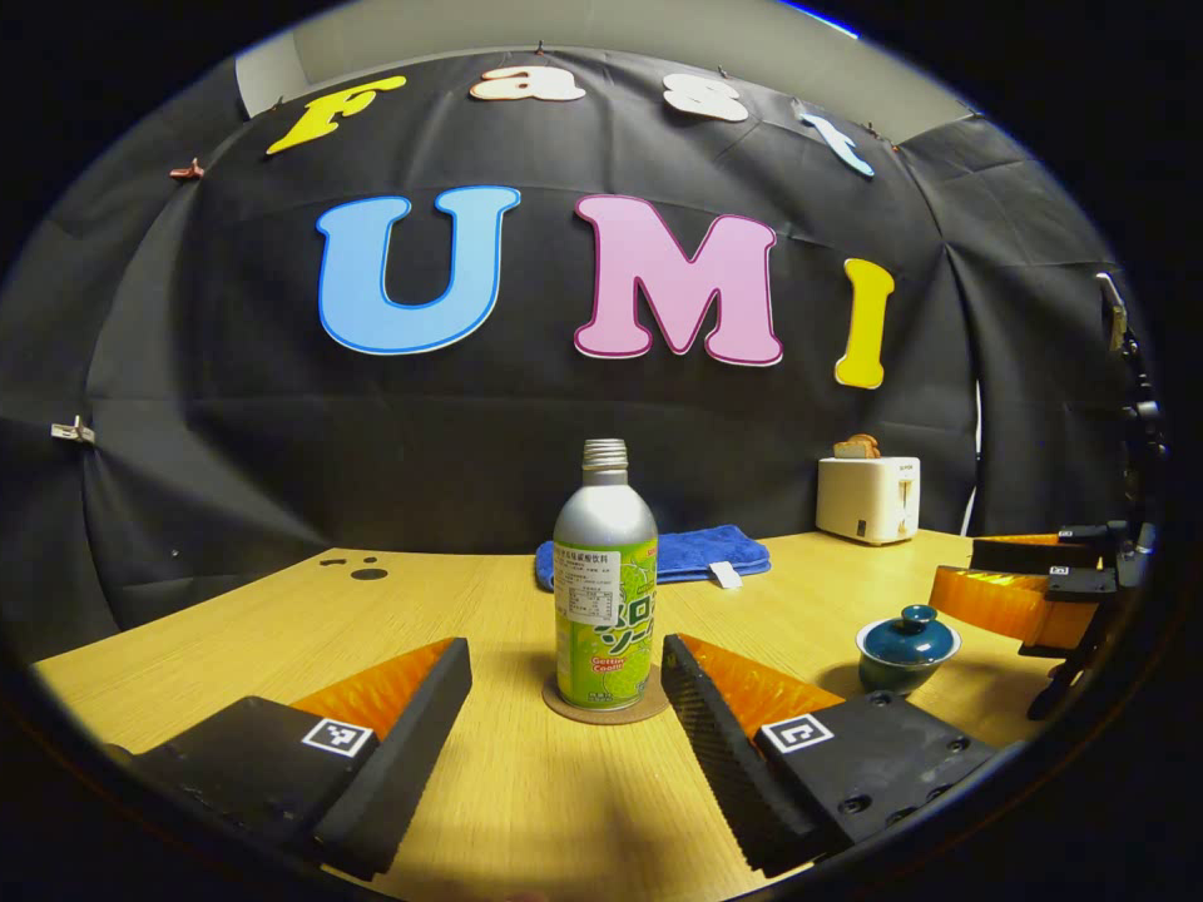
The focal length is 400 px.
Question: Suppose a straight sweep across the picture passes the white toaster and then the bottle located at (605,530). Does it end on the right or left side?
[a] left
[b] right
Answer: a

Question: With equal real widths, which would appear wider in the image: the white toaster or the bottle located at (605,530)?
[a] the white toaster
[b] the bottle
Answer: b

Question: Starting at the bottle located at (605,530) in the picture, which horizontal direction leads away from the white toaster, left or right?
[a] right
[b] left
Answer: b

